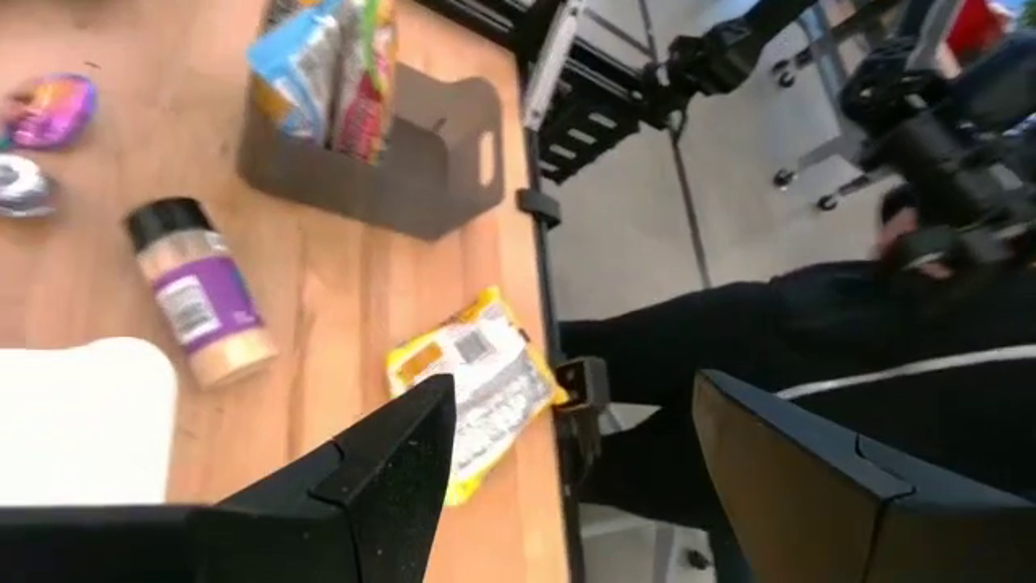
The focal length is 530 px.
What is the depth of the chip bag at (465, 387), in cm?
40.8
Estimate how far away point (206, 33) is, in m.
0.404
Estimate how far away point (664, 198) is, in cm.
243.1
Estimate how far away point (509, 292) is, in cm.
50.6
